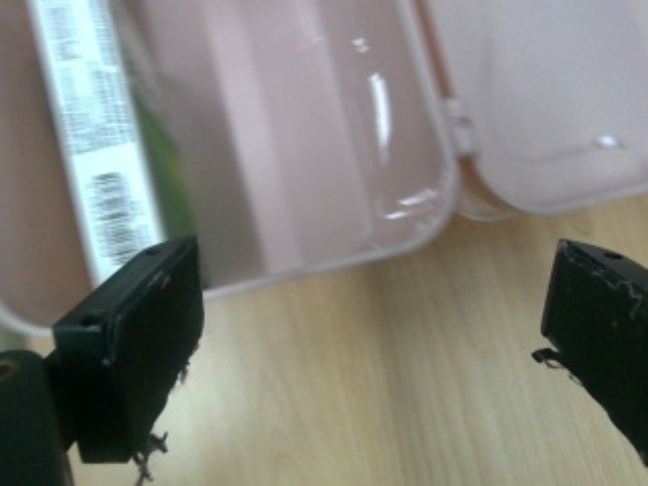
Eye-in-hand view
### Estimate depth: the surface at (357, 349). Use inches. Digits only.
10.5

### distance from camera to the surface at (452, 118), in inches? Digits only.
5.7

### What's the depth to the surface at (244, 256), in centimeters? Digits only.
26.8

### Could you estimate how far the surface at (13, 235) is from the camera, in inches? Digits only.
5.9

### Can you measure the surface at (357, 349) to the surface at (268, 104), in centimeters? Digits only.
16.1

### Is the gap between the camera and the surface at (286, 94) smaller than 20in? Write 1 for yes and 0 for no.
1

